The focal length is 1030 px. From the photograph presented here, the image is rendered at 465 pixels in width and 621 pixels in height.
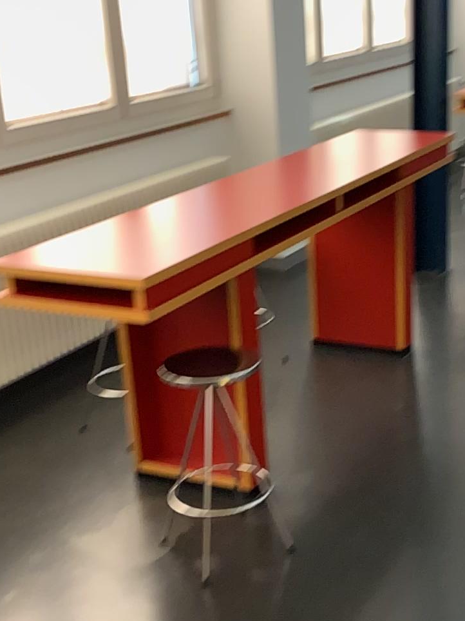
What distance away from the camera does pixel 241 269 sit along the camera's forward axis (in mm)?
3164

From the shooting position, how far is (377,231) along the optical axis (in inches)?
173

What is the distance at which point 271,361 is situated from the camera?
447 centimetres

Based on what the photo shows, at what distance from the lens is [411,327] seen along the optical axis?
4727mm

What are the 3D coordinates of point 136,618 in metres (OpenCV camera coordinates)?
(-0.26, 0.81, 2.73)

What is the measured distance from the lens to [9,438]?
12.7 feet

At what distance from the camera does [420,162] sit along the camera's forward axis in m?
4.30

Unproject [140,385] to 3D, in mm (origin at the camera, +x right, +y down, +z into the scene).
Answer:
(-297, 245, 3378)

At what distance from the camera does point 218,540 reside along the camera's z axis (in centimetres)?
308

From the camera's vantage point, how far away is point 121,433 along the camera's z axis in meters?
3.86

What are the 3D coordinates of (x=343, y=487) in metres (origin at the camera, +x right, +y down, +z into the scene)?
(0.36, 0.58, 3.33)

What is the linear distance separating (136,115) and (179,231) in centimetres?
214

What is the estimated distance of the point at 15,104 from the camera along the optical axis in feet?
15.4
